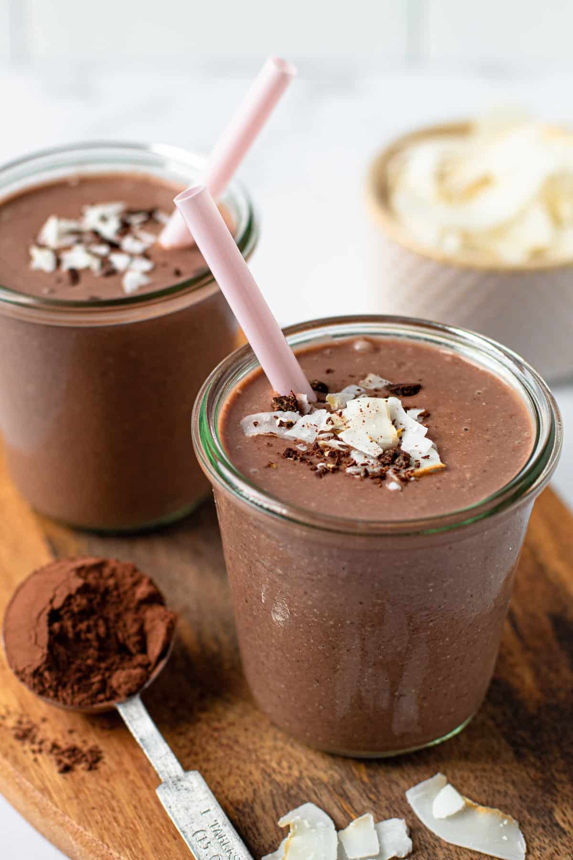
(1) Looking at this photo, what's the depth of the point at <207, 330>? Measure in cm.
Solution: The range from the camera to the point at <207, 330> is 45.1 centimeters.
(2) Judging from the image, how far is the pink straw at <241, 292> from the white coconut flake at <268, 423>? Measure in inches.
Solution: The white coconut flake at <268, 423> lies at a distance from the pink straw at <241, 292> of about 1.3 inches.
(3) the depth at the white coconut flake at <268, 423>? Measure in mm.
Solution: The range from the camera to the white coconut flake at <268, 423> is 388 millimeters.
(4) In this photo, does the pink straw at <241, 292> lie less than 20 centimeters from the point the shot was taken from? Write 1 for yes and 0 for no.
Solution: 0
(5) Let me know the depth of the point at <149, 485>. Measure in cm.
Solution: The estimated depth of the point at <149, 485> from the camera is 47.3 centimeters.
